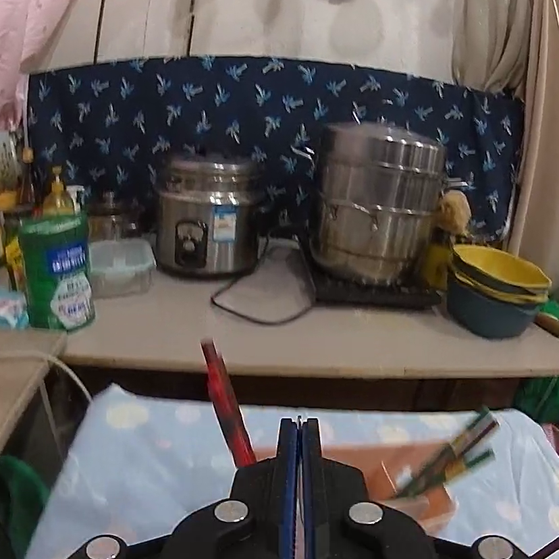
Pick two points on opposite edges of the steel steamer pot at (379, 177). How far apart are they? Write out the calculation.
True size ~ 24.1 cm
Edges: (319, 200), (436, 208)
Size in pixels = sqrt((436 - 319)**2 + (208 - 200)**2) = 117 px
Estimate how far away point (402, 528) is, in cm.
7.3
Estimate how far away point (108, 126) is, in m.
0.959
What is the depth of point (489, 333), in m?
0.811
